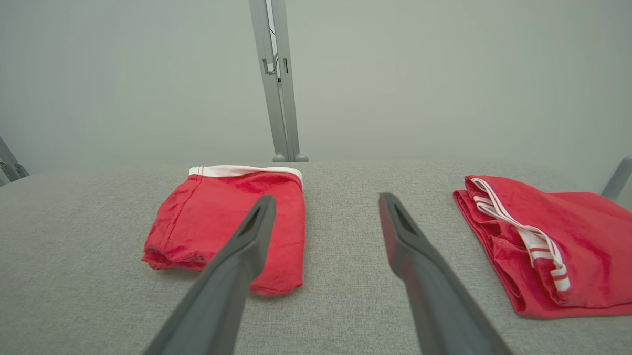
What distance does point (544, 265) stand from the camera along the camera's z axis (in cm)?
21.7

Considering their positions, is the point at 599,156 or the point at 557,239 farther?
the point at 599,156

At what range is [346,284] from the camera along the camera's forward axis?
0.776ft

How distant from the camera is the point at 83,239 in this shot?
306 mm

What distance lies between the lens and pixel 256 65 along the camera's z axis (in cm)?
65.7

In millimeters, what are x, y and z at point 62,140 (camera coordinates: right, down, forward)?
(-842, -123, 833)

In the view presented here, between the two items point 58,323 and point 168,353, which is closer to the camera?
point 168,353

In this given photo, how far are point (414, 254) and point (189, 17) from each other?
0.749 m

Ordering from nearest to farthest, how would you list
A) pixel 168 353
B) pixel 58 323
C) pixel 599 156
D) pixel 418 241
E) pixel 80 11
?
pixel 168 353
pixel 418 241
pixel 58 323
pixel 80 11
pixel 599 156

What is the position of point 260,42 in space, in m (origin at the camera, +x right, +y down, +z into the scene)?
(-0.135, -0.327, 0.628)

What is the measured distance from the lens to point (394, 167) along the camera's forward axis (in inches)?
16.80

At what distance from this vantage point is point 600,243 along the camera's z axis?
0.229 meters

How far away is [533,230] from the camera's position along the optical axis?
0.802ft

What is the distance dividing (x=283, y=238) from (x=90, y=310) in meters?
0.187

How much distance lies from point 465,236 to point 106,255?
0.397m

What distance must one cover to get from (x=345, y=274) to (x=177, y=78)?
0.698 metres

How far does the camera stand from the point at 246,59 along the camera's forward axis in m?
0.651

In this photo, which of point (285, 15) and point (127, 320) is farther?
point (285, 15)

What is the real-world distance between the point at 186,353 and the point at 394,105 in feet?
2.291

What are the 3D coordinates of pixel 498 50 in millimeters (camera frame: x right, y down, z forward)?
(419, -291, 582)

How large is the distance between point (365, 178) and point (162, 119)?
65.9 cm

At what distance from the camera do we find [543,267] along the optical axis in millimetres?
217

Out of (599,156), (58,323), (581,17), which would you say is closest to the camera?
(58,323)
